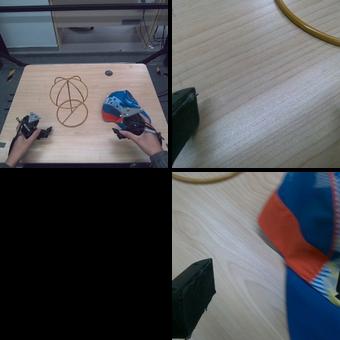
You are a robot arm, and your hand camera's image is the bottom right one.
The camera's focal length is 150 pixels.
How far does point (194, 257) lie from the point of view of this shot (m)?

About 0.165 m.

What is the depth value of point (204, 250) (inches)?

Its depth is about 6.6 in.

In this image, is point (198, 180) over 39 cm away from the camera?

no

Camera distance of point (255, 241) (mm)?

About 173 mm.

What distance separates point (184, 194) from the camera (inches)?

Its depth is about 7.7 in.

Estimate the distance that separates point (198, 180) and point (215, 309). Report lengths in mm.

Straight line: 166 mm.

